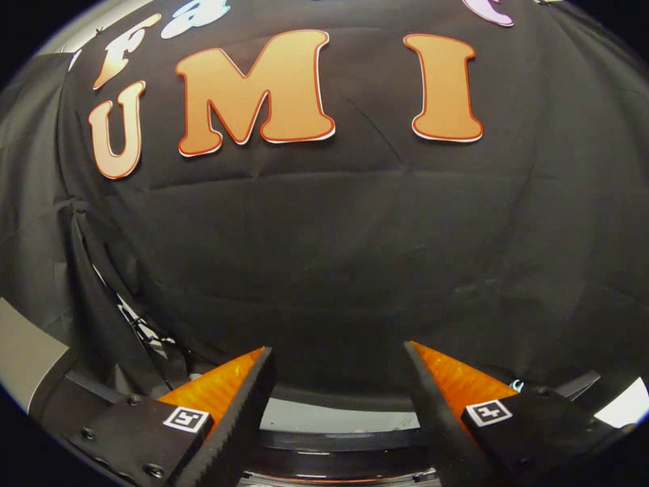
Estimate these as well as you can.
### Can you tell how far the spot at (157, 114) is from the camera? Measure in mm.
roughly 476 mm

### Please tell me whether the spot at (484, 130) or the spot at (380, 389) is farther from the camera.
the spot at (380, 389)

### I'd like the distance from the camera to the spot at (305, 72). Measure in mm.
roughly 419 mm

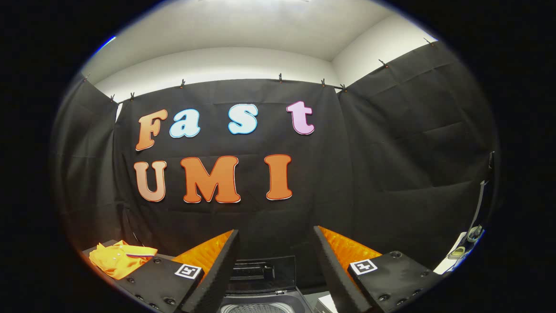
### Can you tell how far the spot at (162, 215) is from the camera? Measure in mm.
roughly 733 mm

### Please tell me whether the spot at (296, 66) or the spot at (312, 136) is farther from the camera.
the spot at (296, 66)

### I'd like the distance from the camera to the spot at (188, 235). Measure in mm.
roughly 754 mm

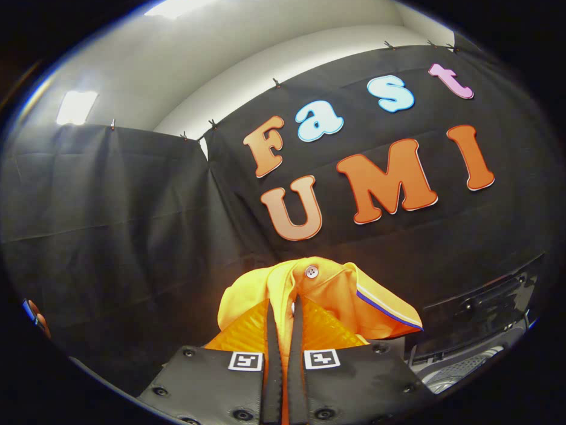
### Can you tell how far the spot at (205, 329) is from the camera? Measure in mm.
roughly 682 mm

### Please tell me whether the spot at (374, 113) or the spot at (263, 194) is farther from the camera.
the spot at (263, 194)

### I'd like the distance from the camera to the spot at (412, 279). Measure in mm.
roughly 681 mm

